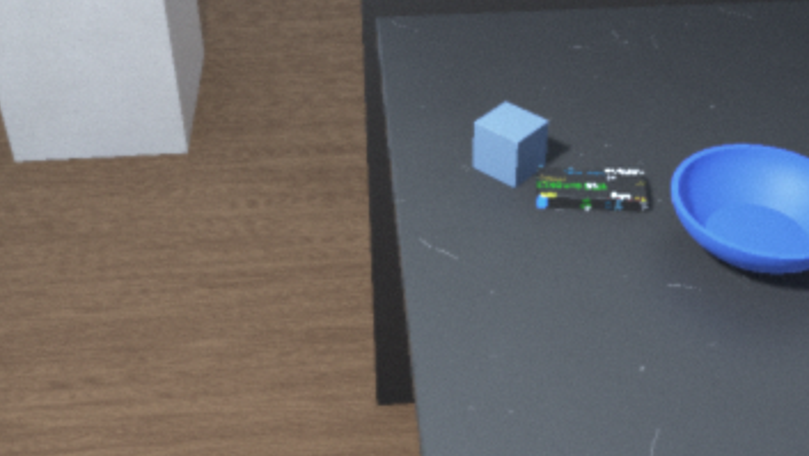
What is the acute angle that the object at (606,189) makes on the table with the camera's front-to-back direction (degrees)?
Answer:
85 deg
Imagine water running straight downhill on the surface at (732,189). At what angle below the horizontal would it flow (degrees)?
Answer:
43 deg
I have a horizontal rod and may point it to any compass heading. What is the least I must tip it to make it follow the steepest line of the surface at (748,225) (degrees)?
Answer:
0 deg
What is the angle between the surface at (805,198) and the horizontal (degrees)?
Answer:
48 deg
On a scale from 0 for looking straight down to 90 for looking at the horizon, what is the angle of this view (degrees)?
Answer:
51 deg
